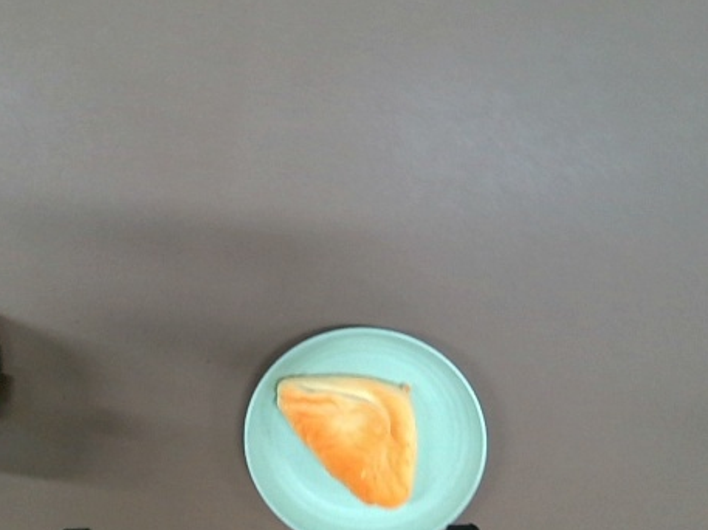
The distance from the camera to the bread slice is 47.0 centimetres.
A gripper closing on the bread slice needs an opening of about 9.3 centimetres.
